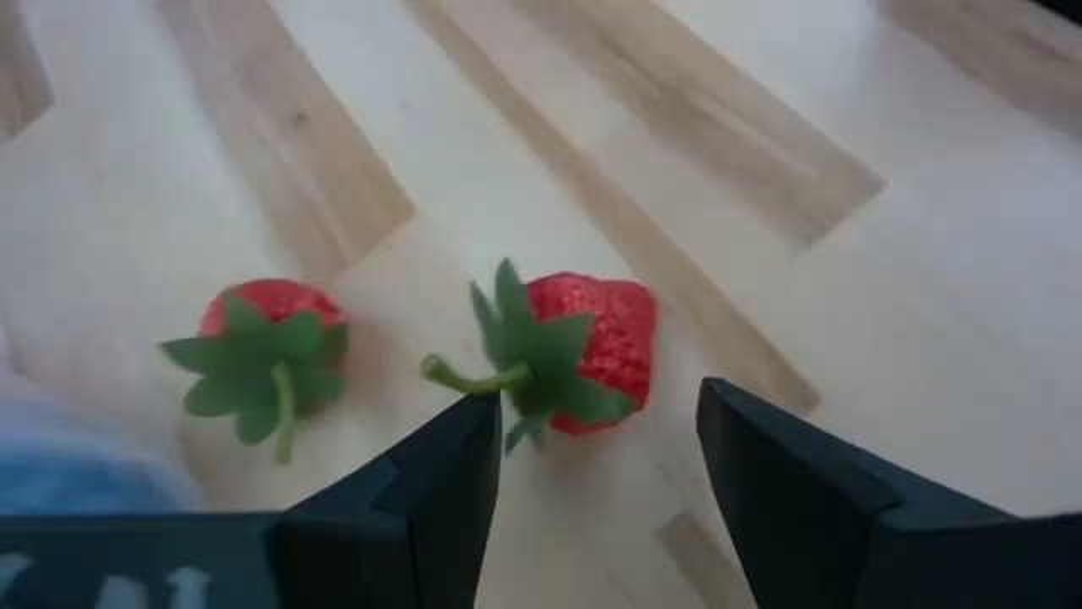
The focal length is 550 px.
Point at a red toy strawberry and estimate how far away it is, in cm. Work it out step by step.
Location: (568, 327)
Endpoints: (526, 435), (553, 274)
Apparent span = √((553 - 526)² + (435 - 274)²) = 163 px
Real span ≈ 3.3 cm
Distance from the camera = focal length × real span / apparent span = 550 × 3.3 / 163 = 11.1 cm
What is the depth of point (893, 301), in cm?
11.1
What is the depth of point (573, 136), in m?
0.144
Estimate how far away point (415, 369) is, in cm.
13.5
